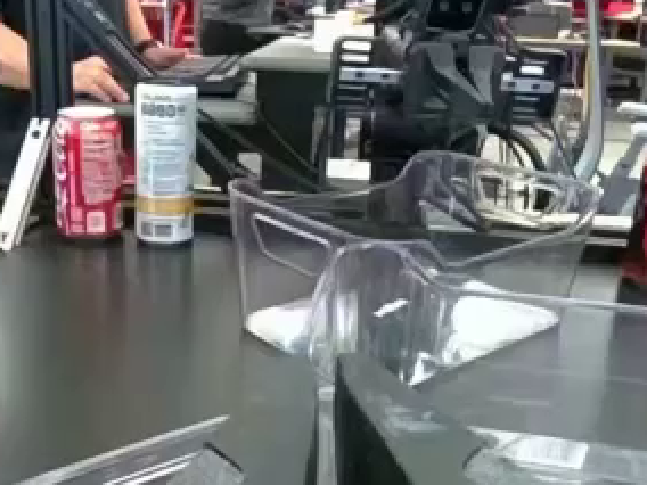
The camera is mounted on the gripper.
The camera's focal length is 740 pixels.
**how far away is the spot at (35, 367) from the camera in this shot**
19.2 inches.

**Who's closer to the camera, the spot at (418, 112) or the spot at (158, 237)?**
The spot at (418, 112).

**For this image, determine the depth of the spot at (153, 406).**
17.8 inches.

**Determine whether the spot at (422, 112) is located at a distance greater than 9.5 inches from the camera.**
Yes.

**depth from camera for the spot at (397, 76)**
22.9 inches.

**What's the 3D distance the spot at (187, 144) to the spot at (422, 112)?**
10.5 inches.

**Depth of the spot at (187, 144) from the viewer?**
28.8 inches.

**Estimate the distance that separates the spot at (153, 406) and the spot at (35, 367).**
3.9 inches.

